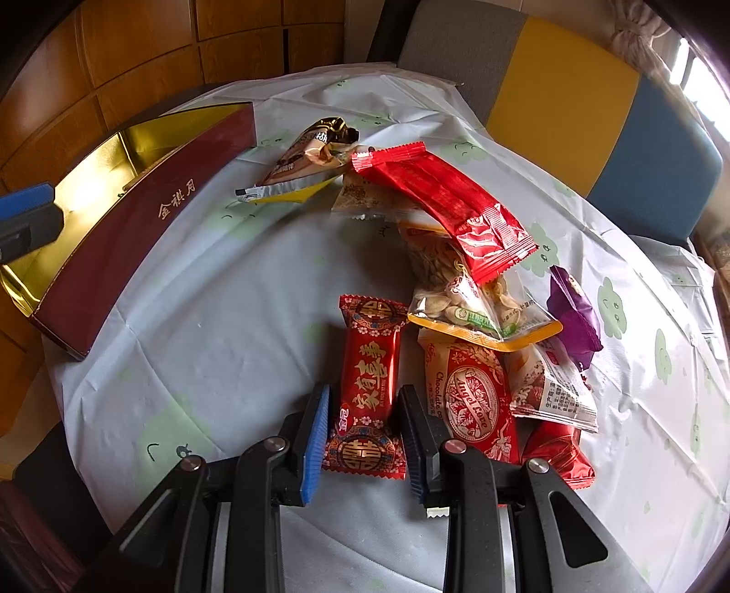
Between the long red packet near 447,205 and the chocolate packet near 470,402, how far is it (m)? Return JSON.
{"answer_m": 0.104}
Checking: how far is the maroon outer wall near 136,237 from the brown packet near 305,154 (m)? Return JSON.
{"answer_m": 0.130}
From the camera, how far is the maroon outer wall near 136,237 (m)? Return JSON.
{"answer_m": 0.140}
Any idea how far the spot at 286,301 is from the purple wrapper near 572,314 (m)? Return JSON.
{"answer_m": 0.153}
I'd like to know the distance between the spot at 246,255 and the red candy packet near 369,365. Give it in m. Return JSON.
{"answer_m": 0.107}
